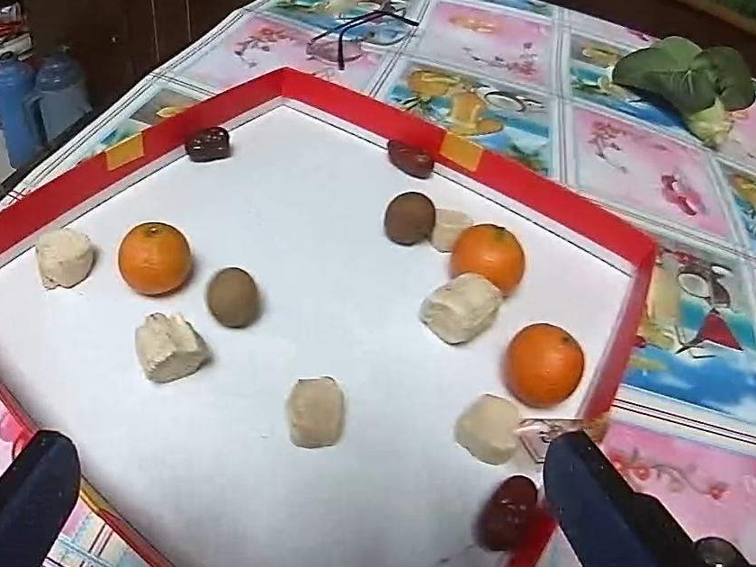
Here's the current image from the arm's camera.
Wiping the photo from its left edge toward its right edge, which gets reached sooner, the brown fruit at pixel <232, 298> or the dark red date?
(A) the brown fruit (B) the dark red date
A
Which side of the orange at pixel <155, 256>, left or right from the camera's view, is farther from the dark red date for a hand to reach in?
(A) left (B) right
A
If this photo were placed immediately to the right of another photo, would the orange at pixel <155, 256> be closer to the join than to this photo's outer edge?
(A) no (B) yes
B
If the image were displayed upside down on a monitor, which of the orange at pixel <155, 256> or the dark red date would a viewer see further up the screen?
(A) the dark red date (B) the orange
A
